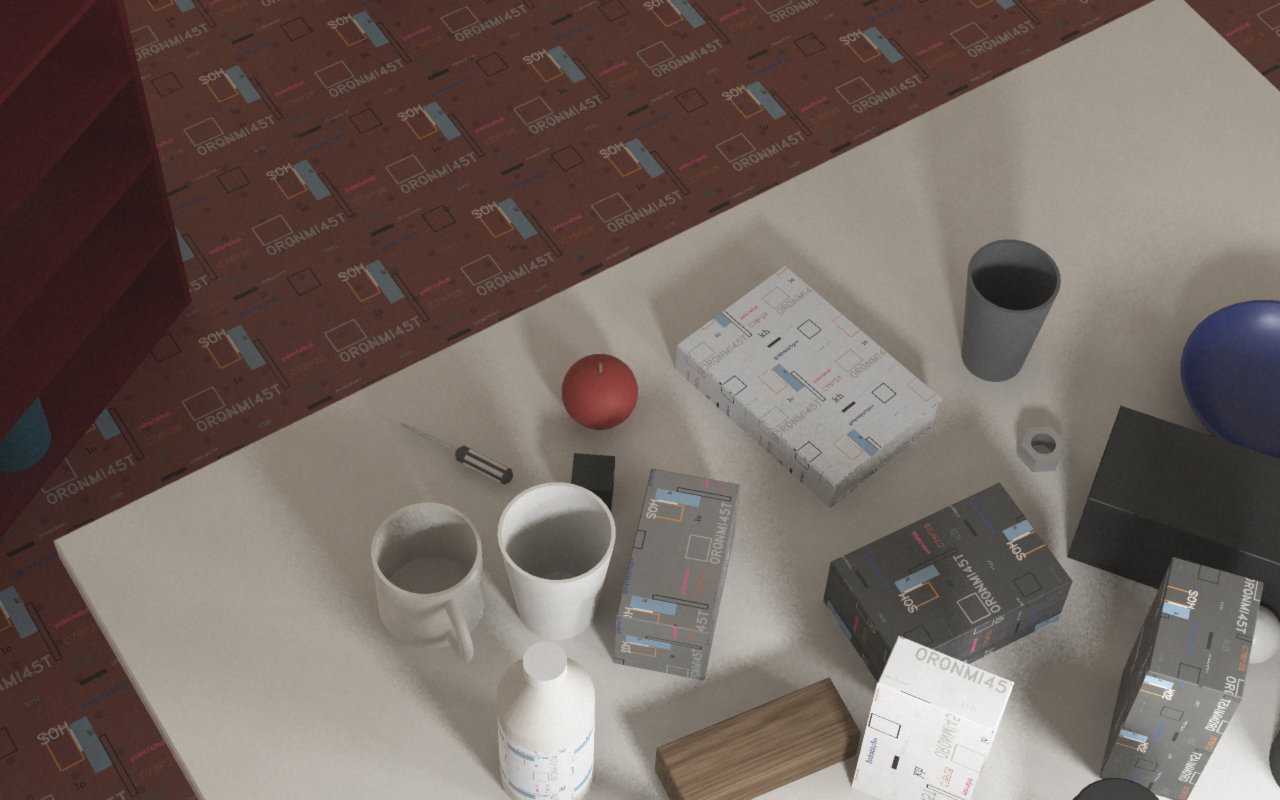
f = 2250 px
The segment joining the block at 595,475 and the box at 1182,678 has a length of 0.49 m.
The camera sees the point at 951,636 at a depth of 1.67 m.
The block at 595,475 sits 1.78 m from the camera.
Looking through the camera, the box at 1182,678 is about 1.53 m away.
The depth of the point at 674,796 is 1.64 m.
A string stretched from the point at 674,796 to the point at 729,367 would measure 0.38 m.
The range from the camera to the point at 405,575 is 1.76 m.
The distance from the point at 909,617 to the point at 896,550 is 0.06 m.
